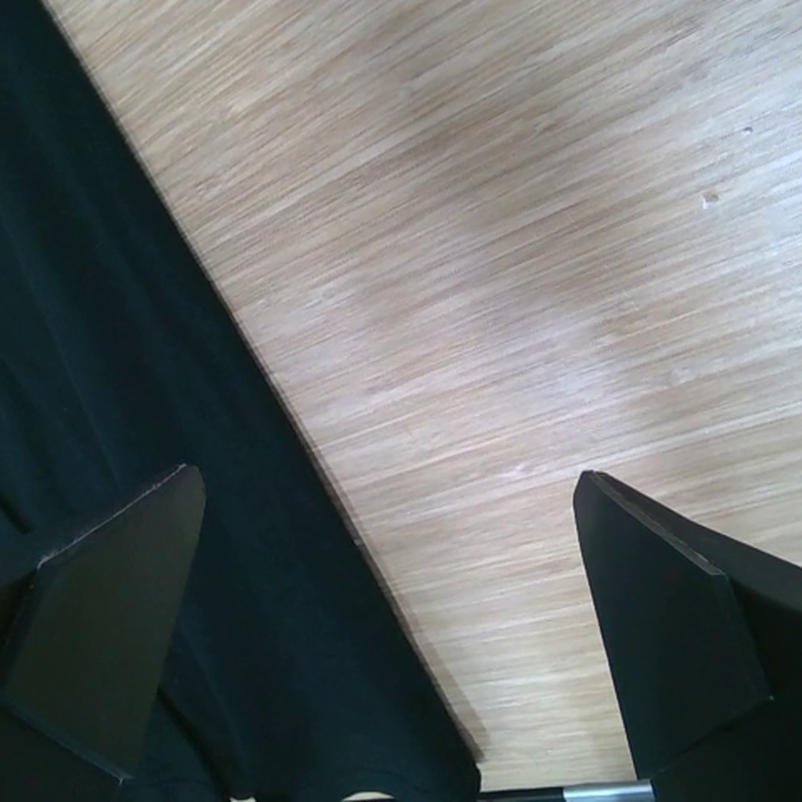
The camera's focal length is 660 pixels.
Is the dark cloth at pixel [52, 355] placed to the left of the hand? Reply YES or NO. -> YES
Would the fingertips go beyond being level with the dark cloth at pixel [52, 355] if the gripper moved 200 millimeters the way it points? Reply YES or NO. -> YES
